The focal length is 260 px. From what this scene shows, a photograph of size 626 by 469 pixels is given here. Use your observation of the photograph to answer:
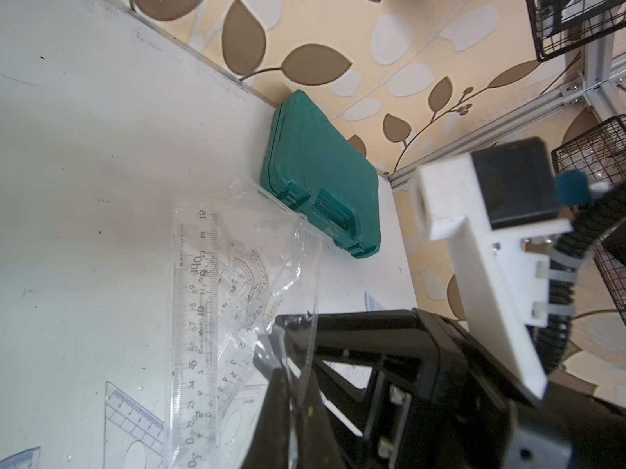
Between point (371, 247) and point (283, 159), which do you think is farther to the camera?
point (371, 247)

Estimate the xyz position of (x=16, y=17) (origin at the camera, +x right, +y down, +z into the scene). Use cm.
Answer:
(-26.8, -18.4, 21.4)

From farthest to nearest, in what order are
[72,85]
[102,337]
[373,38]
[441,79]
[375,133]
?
[375,133] → [441,79] → [373,38] → [72,85] → [102,337]

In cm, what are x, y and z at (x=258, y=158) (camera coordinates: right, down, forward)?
(-8.4, -10.8, 39.1)

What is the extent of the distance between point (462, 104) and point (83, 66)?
0.646 meters

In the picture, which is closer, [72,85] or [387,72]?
[72,85]

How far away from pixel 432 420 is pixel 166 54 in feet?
1.403

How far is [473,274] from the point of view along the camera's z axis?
0.405 feet

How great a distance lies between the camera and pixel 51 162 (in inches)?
8.06

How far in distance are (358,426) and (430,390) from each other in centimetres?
5.0

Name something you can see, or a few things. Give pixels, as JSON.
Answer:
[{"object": "straight ruler", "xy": [194, 325]}]

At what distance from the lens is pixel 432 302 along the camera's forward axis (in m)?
0.700

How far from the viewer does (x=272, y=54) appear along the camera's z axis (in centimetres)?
41.0

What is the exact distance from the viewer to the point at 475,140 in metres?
0.669

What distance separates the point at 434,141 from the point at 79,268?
73.3 cm

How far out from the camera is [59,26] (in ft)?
0.781

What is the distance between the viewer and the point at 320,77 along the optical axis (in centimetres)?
46.2

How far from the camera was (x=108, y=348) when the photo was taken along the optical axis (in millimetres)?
199
